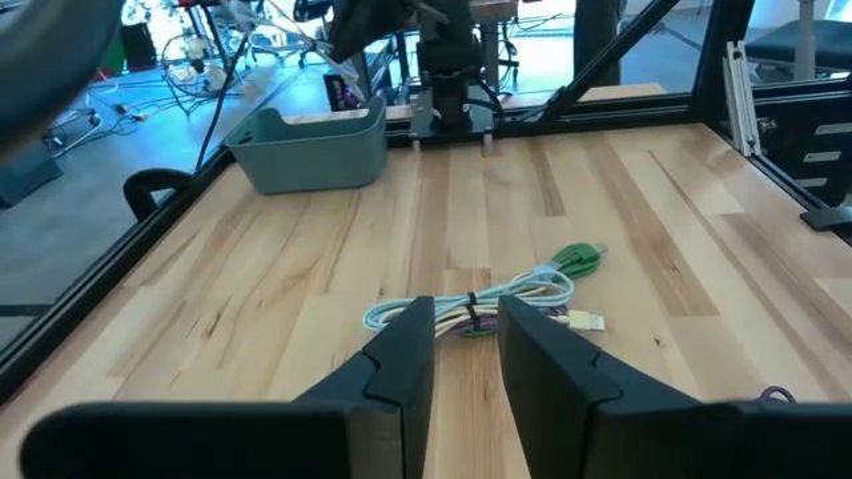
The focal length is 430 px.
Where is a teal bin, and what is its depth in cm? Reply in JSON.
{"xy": [324, 155], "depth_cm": 56.1}
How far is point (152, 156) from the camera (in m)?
3.357
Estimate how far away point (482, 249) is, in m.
0.451
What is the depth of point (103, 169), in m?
3.265
